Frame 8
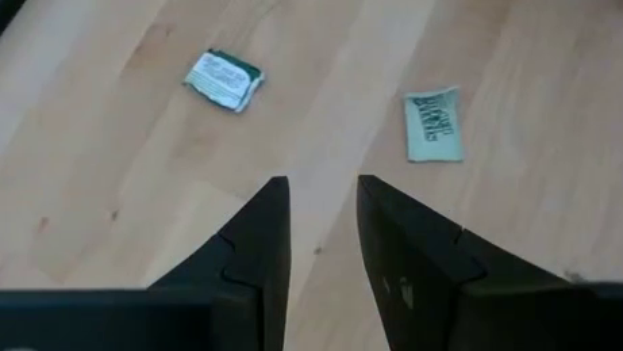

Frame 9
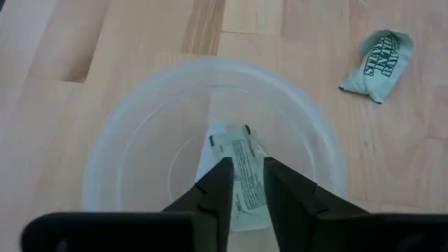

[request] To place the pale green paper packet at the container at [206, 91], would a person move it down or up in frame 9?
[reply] Down.
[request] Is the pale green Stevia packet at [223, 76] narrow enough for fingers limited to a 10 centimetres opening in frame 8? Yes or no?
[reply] Yes.
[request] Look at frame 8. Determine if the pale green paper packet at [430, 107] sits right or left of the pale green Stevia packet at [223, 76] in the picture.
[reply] Right.
